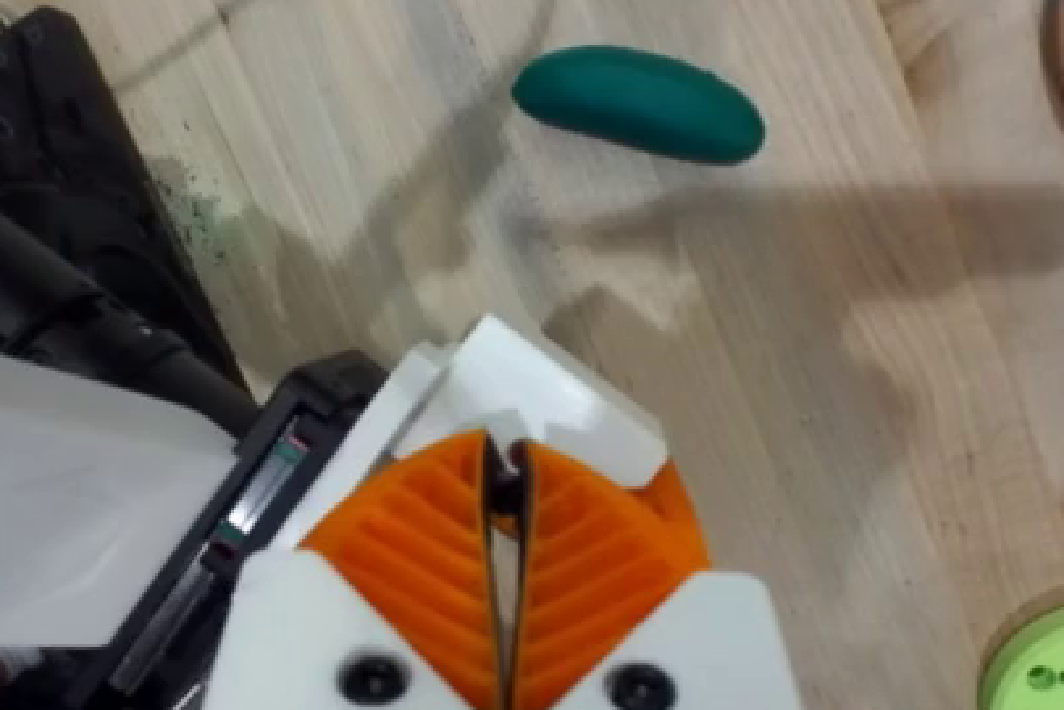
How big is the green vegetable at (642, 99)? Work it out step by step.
Actual span ≈ 8.9 cm
Edge pixels: (525, 68), (766, 133)
Span in pixels = sqrt((766 - 525)^2 + (133 - 68)^2) = 250 px
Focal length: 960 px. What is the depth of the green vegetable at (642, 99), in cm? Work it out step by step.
Depth = focal length * actual span / span in pixels = 960 * 8.9 / 250 = 34.2 cm
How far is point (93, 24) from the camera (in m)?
0.41
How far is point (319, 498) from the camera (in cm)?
21.1
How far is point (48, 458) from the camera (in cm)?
18.0
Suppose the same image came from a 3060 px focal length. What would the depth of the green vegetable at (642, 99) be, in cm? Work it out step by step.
Depth = focal length * actual span / span in pixels = 3060 * 8.9 / 250 = 108.9 cm
